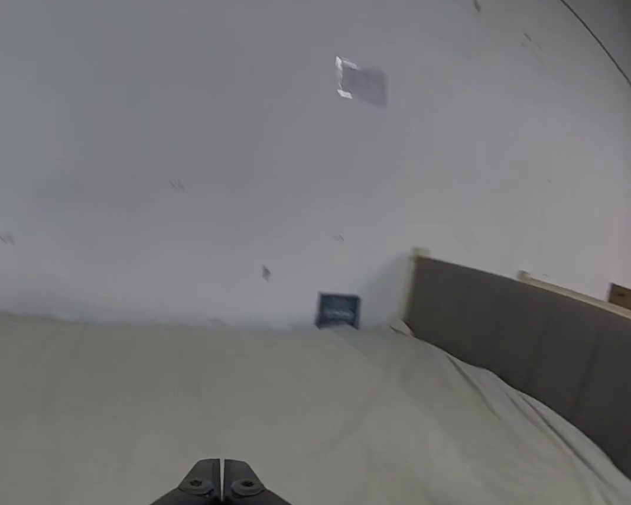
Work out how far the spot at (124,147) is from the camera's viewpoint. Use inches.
Approximately 39.6 in.

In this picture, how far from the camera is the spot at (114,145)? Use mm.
The spot at (114,145) sits about 992 mm away.

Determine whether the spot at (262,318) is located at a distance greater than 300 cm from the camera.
no

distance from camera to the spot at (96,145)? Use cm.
The spot at (96,145) sits about 96.7 cm away.

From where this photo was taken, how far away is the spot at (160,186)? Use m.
1.067 m.

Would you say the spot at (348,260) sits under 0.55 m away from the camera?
no

